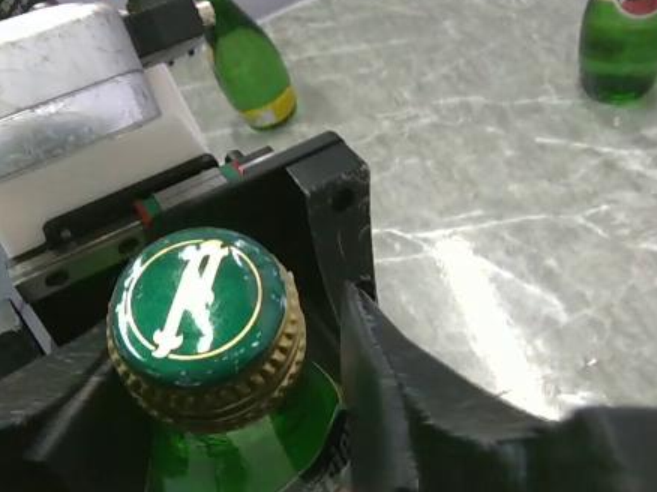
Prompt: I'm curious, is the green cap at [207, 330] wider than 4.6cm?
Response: Nope

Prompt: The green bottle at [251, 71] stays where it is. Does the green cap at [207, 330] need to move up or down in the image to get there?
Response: up

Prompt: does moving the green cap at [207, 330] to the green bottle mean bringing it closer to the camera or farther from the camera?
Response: farther

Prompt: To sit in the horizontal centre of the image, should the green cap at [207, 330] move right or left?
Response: right

